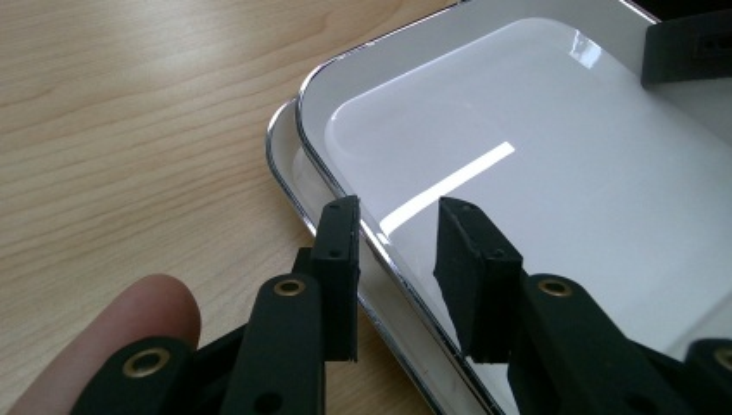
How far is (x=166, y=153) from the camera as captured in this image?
148 millimetres

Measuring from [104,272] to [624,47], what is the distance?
0.773 ft

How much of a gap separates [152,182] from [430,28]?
5.39 inches

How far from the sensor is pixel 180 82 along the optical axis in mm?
167

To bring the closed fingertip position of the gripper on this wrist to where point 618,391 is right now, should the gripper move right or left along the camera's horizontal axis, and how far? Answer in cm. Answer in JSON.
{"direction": "right", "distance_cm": 2.2}

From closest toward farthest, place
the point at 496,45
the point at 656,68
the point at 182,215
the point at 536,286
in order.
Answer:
the point at 536,286
the point at 182,215
the point at 656,68
the point at 496,45

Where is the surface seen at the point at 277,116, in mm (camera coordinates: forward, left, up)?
(163, 38, 39)

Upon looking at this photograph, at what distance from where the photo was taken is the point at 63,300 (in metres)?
0.12

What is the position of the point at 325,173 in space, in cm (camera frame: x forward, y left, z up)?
(12.4, 1.3, 1.1)

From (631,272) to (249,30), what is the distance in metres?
0.20

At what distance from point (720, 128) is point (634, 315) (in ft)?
0.34

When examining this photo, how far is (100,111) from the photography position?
0.504ft

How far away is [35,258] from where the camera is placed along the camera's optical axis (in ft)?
0.40

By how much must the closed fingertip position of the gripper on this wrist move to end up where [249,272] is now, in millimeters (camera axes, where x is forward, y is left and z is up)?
(16, 50, -16)

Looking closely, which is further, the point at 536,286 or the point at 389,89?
the point at 389,89

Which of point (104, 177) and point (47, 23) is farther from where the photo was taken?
point (47, 23)

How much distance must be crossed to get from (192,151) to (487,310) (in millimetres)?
128

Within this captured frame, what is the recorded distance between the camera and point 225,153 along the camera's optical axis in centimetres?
15.1

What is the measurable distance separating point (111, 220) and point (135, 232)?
10 millimetres

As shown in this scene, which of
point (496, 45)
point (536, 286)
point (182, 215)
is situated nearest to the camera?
point (536, 286)

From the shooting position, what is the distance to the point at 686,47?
0.14 m

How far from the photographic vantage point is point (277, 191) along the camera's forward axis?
0.14m

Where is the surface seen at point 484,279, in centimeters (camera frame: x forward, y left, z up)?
(7.1, -2.3, -1.4)

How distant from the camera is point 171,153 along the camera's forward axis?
0.15m

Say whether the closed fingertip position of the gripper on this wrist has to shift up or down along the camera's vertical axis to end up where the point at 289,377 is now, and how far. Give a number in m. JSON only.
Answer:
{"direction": "down", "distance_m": 0.016}

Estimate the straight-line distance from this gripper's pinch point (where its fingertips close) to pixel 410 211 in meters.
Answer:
0.03

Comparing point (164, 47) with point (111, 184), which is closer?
point (111, 184)
